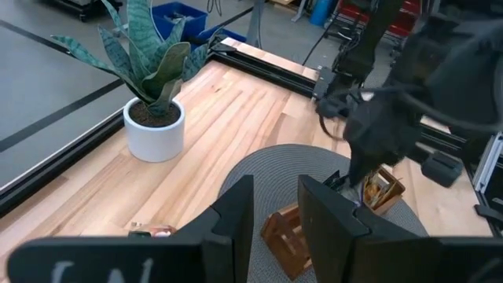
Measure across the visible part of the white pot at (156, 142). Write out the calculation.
Physical span ≈ 8.7 cm
Edge pixels: (126, 129), (183, 129)
Span in the image = 183 - 126 = 57 px
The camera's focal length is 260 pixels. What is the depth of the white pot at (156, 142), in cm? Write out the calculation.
Depth = focal length · physical span / span in the image = 260 · 8.7 / 57 = 39.7 cm
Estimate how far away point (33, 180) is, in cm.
34.2
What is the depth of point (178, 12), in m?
2.955
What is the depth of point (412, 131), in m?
0.273
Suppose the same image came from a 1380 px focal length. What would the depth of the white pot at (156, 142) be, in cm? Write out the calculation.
Depth = focal length · physical span / span in the image = 1380 · 8.7 / 57 = 210.6 cm
